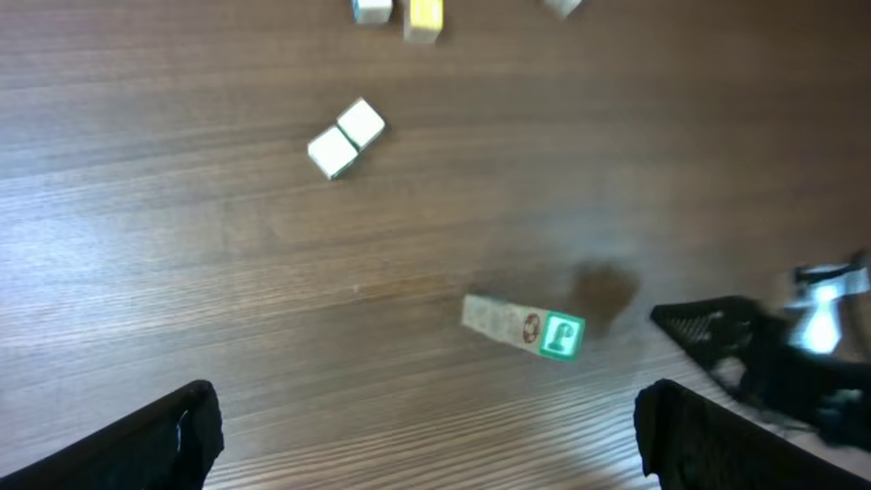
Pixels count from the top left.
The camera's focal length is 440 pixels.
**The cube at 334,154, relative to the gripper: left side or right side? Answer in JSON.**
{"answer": "left"}

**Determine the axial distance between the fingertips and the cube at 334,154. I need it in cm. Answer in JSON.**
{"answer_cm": 30.0}

